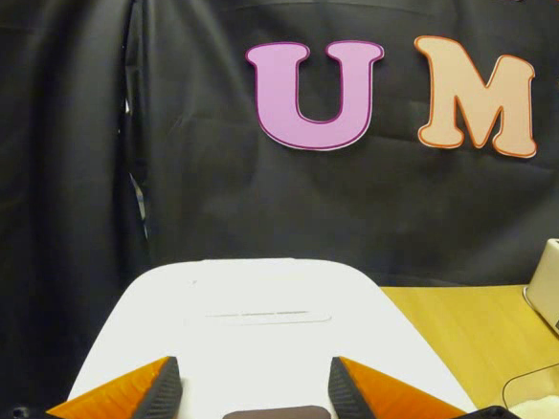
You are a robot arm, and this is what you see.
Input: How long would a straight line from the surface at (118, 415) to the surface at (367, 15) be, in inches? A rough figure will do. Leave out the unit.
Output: 32
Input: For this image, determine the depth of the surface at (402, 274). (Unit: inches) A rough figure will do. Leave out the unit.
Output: 28
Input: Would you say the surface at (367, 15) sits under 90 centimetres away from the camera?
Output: yes
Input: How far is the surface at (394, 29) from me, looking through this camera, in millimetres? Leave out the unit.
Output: 547
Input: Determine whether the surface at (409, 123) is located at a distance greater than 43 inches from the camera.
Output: no
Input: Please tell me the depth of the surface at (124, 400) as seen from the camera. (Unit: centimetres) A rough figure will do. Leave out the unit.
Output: 9
